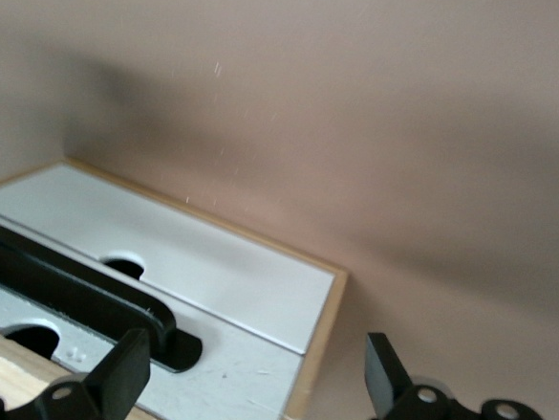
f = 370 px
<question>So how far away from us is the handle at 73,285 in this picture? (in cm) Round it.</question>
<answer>25 cm</answer>
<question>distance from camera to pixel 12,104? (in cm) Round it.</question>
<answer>40 cm</answer>
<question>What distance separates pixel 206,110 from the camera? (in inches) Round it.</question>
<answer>13 in</answer>
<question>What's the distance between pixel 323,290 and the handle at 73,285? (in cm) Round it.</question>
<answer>19 cm</answer>
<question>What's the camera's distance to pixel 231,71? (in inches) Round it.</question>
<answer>12 in</answer>
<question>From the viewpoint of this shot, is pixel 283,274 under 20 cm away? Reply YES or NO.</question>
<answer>NO</answer>
